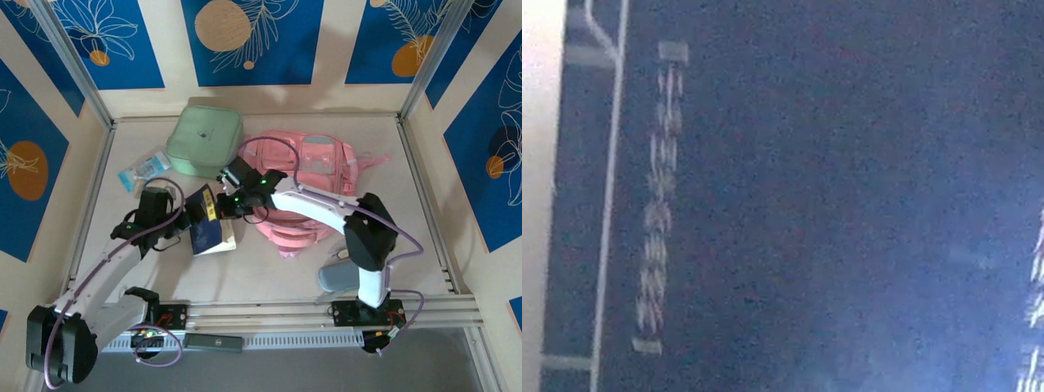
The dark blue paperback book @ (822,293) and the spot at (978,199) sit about 1.1 inches from each other.
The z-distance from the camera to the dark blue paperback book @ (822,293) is 4.4 inches.
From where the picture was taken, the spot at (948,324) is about 4.2 inches away.
